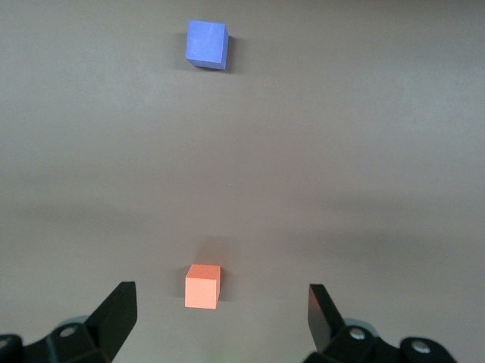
Q1. How far must I push the gripper forward so the fingertips line up with the blue block near 208,38, in millimeters? Just the number.
A1. 342

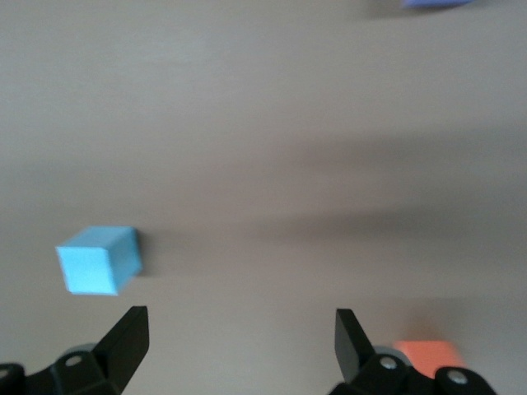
Q2. How far must I push the gripper forward so the fingertips line up with the orange block near 429,355, in millimeters? Just the number.
A2. 209

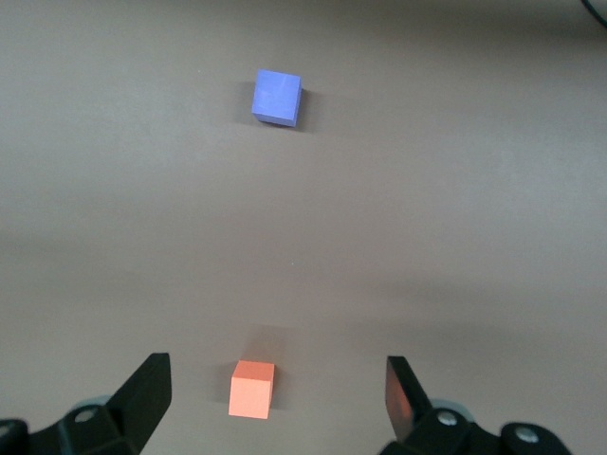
Q3. How far must I push the gripper forward so the fingertips line up with the blue block near 277,97, in millimeters? Just the number.
A3. 372

